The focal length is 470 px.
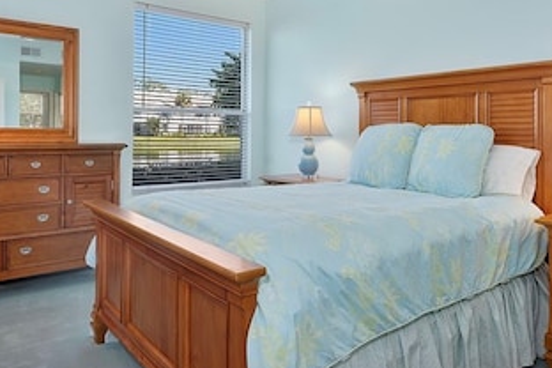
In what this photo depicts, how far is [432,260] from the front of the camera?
1.96m

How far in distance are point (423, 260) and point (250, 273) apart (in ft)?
2.79

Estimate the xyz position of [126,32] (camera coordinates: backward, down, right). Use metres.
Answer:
(-4.27, -1.40, -1.36)

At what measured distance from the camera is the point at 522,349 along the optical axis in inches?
94.3

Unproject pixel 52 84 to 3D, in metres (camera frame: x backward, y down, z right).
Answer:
(-3.94, -0.85, -1.85)

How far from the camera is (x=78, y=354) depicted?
2.61m

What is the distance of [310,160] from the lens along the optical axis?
4118 millimetres

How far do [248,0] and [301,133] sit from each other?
186cm

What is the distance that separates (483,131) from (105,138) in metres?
3.15

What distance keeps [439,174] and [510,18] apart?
1170 millimetres

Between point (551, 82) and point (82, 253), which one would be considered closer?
point (551, 82)

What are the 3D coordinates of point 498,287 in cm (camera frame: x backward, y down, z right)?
(-230, 50, 109)

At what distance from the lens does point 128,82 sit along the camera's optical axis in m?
4.33

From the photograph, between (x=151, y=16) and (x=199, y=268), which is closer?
(x=199, y=268)

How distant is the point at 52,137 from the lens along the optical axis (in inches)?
155

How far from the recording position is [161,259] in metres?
1.97

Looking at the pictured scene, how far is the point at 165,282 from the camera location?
6.47 feet

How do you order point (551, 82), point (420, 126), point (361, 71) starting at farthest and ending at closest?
1. point (361, 71)
2. point (420, 126)
3. point (551, 82)

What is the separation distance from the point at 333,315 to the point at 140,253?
1.01 meters

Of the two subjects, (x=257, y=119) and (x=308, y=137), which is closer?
(x=308, y=137)

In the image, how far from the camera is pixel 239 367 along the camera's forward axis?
1.47m

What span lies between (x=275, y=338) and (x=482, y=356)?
1327 mm

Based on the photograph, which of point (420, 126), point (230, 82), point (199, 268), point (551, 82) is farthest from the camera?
point (230, 82)
